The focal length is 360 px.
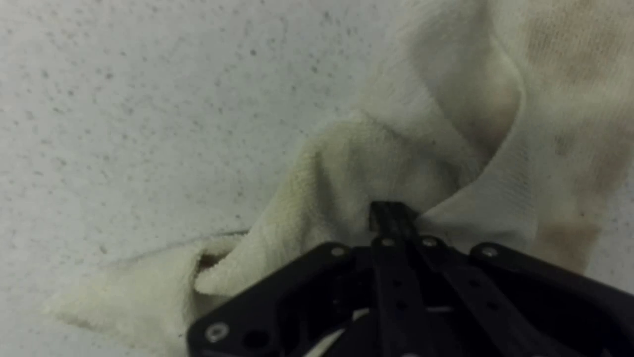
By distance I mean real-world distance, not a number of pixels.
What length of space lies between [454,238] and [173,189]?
0.12m

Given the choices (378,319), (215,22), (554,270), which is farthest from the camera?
(215,22)

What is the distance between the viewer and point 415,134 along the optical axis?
0.15 metres

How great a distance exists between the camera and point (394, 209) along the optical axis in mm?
156

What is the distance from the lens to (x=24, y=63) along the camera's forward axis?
0.13 meters

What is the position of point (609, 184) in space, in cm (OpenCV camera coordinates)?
(12.8, 0.2, 16.0)

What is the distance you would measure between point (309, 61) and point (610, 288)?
0.12 m

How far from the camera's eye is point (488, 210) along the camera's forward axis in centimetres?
15.4

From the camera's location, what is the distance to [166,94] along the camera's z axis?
141 mm

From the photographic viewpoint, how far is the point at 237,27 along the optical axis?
0.13 metres

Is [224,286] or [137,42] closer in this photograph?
[137,42]

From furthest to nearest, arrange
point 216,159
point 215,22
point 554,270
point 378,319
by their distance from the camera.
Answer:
point 216,159 → point 215,22 → point 554,270 → point 378,319

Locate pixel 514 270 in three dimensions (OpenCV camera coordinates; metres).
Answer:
(0.059, 0.028, 0.110)

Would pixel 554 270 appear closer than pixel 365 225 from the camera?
Yes

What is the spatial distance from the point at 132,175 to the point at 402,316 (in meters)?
0.12

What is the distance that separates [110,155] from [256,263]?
0.246ft

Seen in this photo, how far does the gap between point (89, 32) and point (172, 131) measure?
44mm

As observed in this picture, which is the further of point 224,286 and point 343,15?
point 224,286

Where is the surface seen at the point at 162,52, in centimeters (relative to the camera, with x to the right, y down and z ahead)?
(-5.8, -4.7, 13.5)

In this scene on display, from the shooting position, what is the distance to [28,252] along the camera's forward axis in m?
0.16

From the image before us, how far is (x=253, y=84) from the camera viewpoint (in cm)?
14.2

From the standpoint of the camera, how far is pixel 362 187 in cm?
15.9

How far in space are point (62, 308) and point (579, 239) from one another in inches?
9.78
